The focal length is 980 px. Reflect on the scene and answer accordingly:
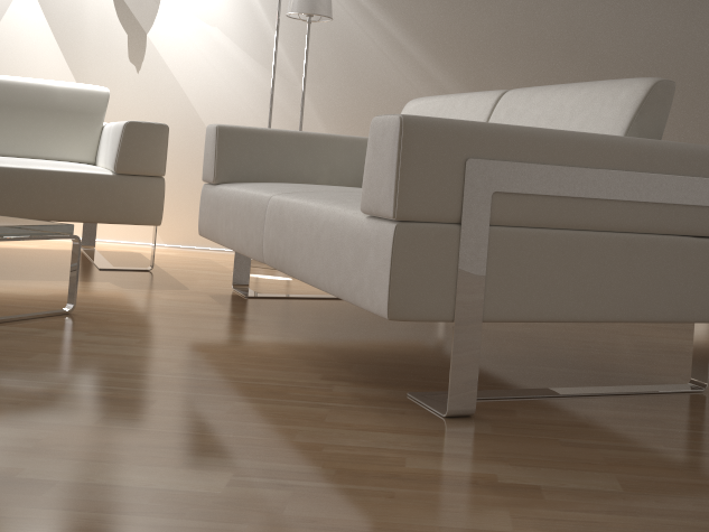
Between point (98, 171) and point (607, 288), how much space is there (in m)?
2.29

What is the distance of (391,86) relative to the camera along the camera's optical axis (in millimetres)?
4829

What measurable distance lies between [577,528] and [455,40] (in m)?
3.71

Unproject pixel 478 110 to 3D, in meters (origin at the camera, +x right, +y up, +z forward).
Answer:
(0.38, 0.47, 2.94)

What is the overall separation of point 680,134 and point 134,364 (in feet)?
11.0

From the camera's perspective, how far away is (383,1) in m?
4.79

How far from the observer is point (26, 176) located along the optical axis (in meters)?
3.62

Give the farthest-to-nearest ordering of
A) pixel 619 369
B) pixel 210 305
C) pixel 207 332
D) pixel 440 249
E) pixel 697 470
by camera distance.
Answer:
pixel 210 305 > pixel 207 332 > pixel 619 369 > pixel 440 249 > pixel 697 470

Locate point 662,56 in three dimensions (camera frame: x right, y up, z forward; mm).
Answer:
(1534, 1037, 4704)

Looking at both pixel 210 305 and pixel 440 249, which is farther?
pixel 210 305

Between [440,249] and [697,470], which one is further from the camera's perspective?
[440,249]

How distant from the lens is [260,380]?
217 centimetres

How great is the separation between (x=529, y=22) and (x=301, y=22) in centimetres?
114

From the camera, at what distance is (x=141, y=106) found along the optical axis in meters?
4.94

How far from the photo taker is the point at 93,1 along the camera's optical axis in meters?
4.91

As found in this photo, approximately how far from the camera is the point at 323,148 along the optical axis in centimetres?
344

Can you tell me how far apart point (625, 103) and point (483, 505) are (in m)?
1.16

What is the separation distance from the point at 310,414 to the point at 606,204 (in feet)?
2.39

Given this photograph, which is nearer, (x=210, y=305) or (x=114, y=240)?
(x=210, y=305)

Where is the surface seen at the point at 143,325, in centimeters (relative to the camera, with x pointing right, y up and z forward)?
(-56, -15, 275)

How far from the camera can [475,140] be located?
1.88 meters

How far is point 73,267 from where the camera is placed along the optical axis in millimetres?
2859

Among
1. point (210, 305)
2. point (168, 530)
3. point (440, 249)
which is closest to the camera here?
point (168, 530)
